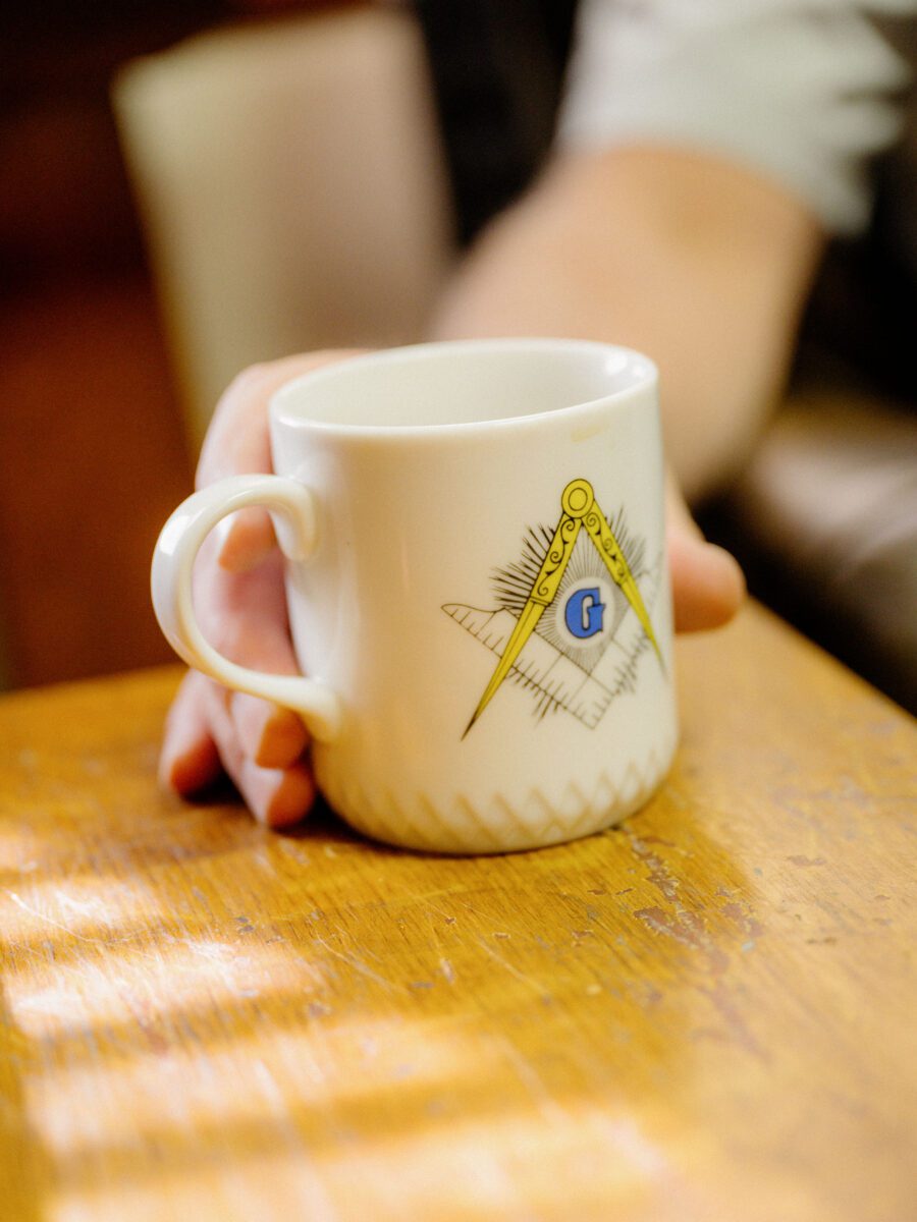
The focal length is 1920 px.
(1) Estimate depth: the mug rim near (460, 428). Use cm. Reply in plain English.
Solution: 37.1 centimetres.
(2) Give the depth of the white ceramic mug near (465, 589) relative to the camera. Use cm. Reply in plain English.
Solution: It's roughly 38.1 centimetres from the lens.
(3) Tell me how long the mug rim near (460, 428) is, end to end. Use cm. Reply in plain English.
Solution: Approximately 8.1 centimetres.
